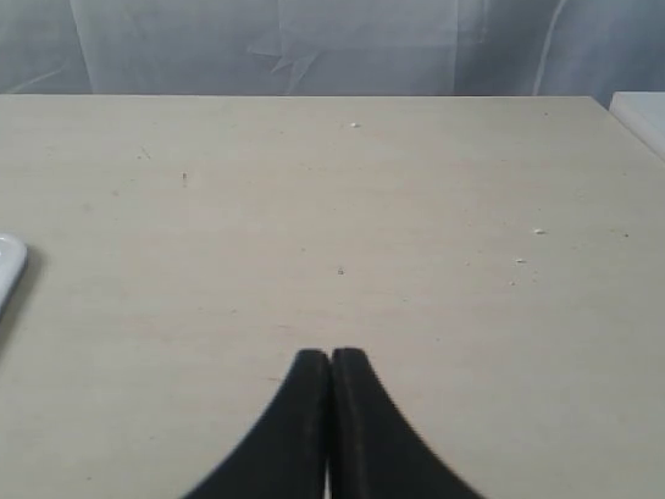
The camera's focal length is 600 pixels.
how far the surface at x=570, y=444 from the surface at x=123, y=399
Answer in cm. Leave out the unit. 24
does the surface at x=314, y=265 exceed 23 cm in distance from the camera Yes.
The surface at x=565, y=70: more than 200 cm from the lens or not? No.
What distance is the surface at x=361, y=297 from the camera at (cm)? Leave out the unit. 40
what depth is the surface at x=123, y=399 at
Answer in cm. Leave out the unit. 33
